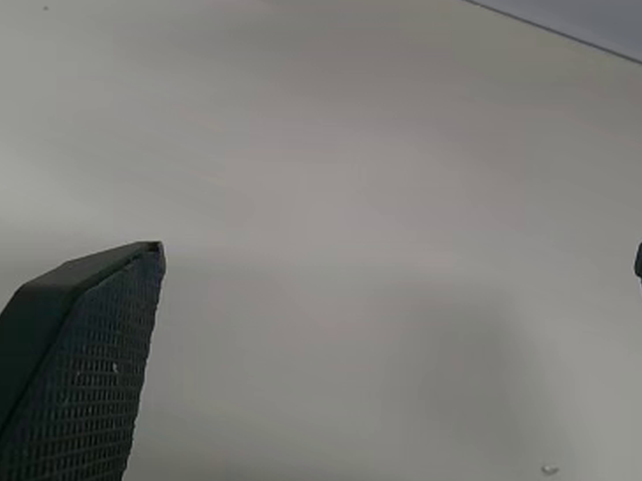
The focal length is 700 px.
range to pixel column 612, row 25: 0.205 m
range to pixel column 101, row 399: 0.078 m
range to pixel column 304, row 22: 0.203 m
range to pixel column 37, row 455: 0.064 m
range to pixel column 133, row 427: 0.091 m
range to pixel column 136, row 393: 0.092 m
